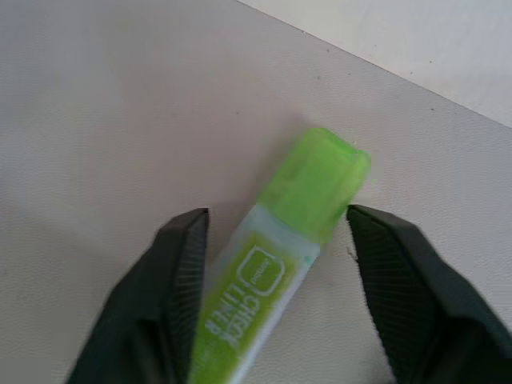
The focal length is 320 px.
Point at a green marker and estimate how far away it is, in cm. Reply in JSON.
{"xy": [266, 260], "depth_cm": 9.3}
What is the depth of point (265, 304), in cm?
9.0
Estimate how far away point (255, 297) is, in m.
0.090
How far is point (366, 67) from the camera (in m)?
0.129
